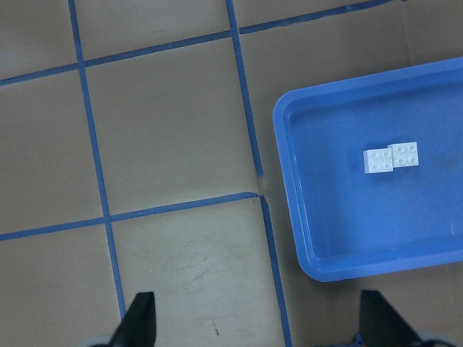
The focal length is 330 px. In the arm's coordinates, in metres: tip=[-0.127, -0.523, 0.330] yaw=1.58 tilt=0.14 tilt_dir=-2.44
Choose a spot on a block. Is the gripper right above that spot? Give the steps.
Block: at (377, 159)
Going straight down, the gripper lands at: (262, 212)
Error right in the image ≈ 0.159 m
Error up in the image ≈ 0.076 m
Image right, in the arm's axes = (cos(yaw), sin(yaw)) = (cos(1.58), sin(1.58)) = (-0.009, 1.000)
Image up, in the arm's axes = (-sin(yaw), cos(yaw)) = (-1.000, -0.009)
Move = error right × image right + error up × image up = 0.159 × (-0.009, 1.000) + 0.076 × (-1.000, -0.009) = (-0.077, 0.158) m
Target = tip + move = (-0.127, -0.523) + (-0.077, 0.158) = (-0.204, -0.365) m
Length of the move = √((-0.077)² + 0.158²) = 0.176 m
Lined up (within 0.02 m)? 0.176 ≥ 0.02, so no
